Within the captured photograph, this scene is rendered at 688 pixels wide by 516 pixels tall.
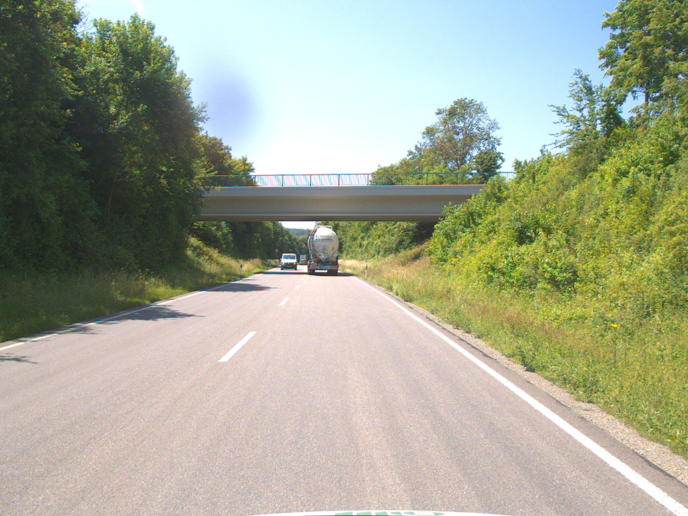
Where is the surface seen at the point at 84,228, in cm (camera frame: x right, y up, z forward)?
(-1103, 121, 2964)

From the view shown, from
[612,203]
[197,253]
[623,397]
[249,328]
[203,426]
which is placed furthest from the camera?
[197,253]

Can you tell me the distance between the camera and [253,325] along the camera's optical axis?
15.5 meters

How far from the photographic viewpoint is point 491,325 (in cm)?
1589

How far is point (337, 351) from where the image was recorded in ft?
36.5

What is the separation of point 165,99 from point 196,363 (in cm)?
2523

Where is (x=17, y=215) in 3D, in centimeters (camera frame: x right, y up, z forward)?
(-1124, 139, 2408)

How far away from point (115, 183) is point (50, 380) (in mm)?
27139

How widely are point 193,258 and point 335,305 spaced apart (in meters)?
40.1

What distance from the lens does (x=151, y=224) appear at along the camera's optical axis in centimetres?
3921

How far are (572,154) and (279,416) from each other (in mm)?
39658

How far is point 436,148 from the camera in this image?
254ft

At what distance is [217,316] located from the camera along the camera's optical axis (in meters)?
17.8

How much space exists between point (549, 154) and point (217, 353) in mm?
35310

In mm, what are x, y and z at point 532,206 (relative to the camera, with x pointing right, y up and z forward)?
(10160, 2633, 37248)

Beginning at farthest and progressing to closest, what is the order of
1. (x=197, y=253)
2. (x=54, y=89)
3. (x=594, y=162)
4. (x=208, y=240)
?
(x=208, y=240), (x=197, y=253), (x=594, y=162), (x=54, y=89)

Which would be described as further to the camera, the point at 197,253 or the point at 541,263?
the point at 197,253

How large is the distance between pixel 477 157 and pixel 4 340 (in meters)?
64.8

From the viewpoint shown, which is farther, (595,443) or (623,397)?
(623,397)

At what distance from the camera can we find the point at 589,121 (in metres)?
42.1

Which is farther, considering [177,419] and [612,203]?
[612,203]

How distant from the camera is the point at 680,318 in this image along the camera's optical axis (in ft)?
44.2

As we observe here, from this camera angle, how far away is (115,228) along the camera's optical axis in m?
34.1
